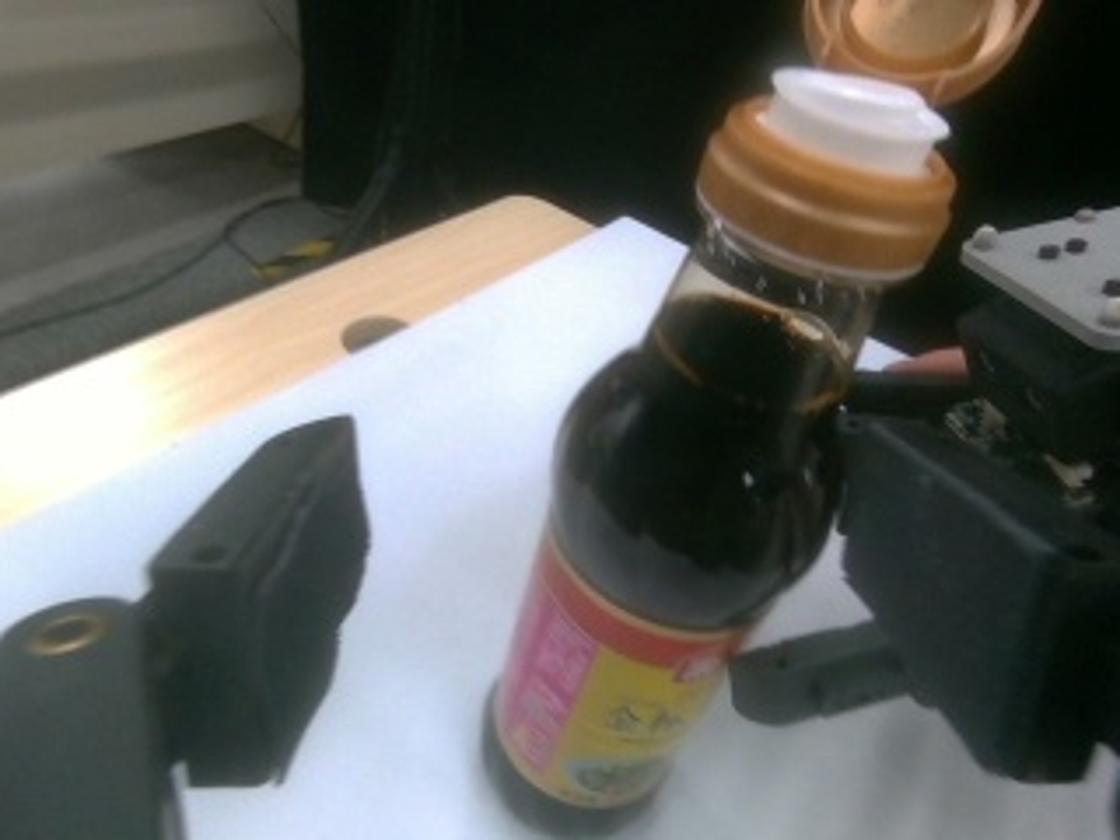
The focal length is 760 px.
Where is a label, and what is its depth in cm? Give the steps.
Pixel: (610, 677)
Opposite edges: (512, 647), (686, 730)
Size in pixels = √((686 - 512)² + (730 - 647)²) = 193 px
Physical size ≈ 5.1 cm
Distance from the camera = focal length × physical size / size in pixels = 760 × 5.1 / 193 = 20.1 cm
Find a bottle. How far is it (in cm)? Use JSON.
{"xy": [694, 456], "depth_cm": 14.7}
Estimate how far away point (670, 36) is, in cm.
99.4
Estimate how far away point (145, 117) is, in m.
1.456
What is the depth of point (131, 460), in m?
0.370
